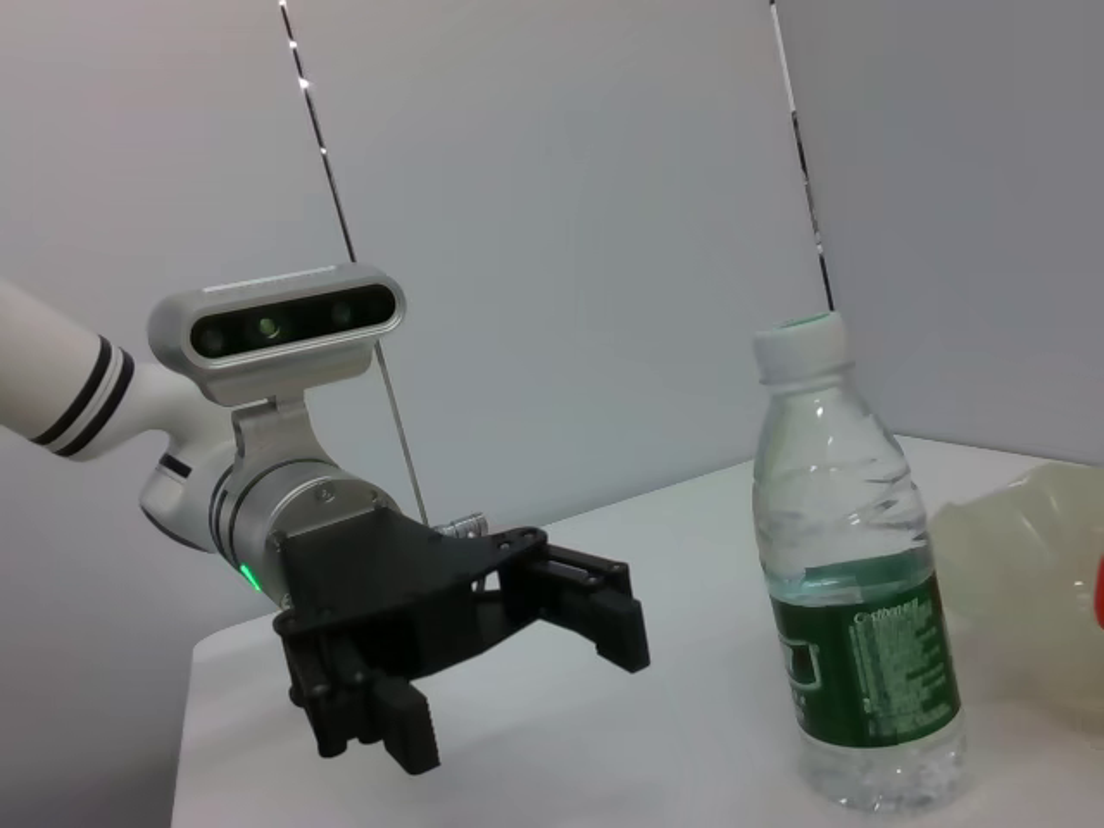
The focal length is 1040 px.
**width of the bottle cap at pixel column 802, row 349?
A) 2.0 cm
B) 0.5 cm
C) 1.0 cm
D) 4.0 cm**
A

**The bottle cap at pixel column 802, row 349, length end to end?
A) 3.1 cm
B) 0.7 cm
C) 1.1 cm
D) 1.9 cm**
A

